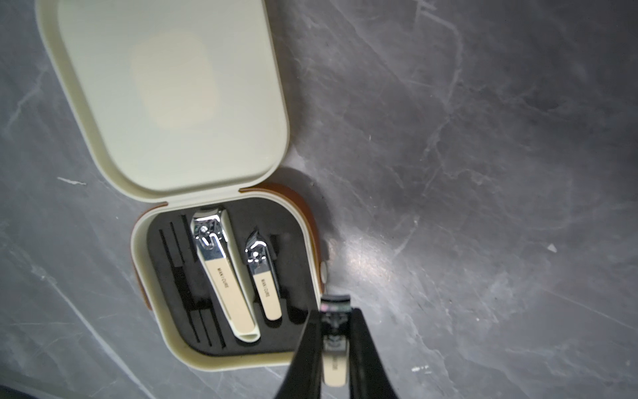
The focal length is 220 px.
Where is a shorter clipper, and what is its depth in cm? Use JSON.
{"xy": [264, 276], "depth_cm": 13.2}
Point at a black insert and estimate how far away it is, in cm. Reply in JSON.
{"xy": [293, 225], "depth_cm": 12.3}
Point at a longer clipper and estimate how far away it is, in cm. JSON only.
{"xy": [221, 273], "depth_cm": 13.0}
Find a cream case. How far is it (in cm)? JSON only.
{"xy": [225, 361], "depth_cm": 15.0}
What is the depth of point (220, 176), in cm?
13.1
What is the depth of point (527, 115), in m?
0.119
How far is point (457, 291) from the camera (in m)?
0.145
